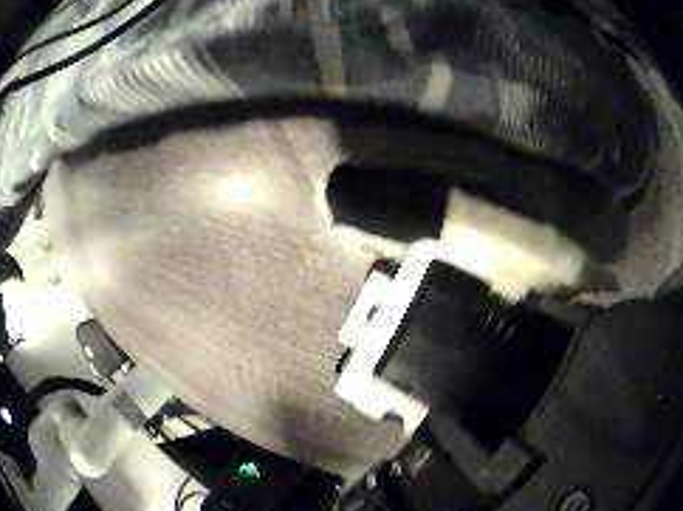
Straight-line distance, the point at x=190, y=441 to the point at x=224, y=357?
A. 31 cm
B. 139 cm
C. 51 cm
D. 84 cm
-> C.
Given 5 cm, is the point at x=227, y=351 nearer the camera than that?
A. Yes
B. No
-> B.
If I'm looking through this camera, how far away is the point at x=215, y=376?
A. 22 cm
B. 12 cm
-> B.
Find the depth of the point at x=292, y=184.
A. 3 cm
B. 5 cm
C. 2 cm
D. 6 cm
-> D.
